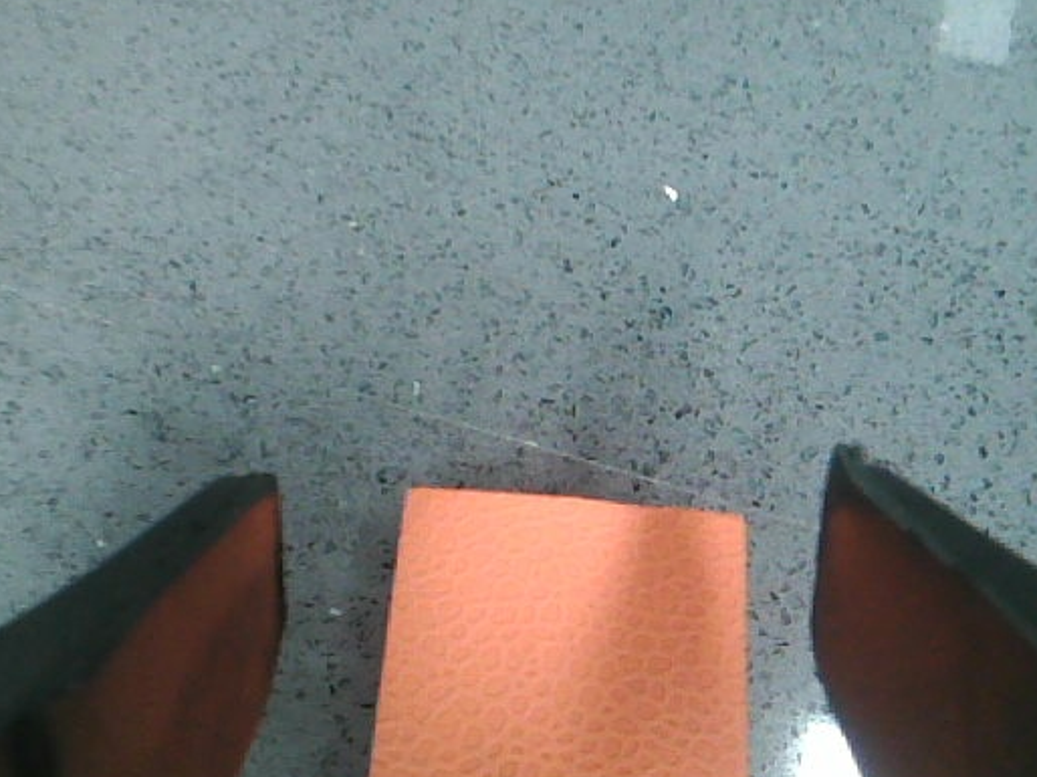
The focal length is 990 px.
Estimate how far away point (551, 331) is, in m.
0.254
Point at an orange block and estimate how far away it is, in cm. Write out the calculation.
Position in the image: (565, 683)
Edges: (386, 660), (745, 660)
Size in the image = 745 - 386 = 359 px
Physical size ≈ 5.9 cm
Depth = focal length · physical size / size in the image = 990 · 5.9 / 359 = 16.3 cm
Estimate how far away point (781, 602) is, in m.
0.227
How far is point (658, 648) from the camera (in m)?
0.165
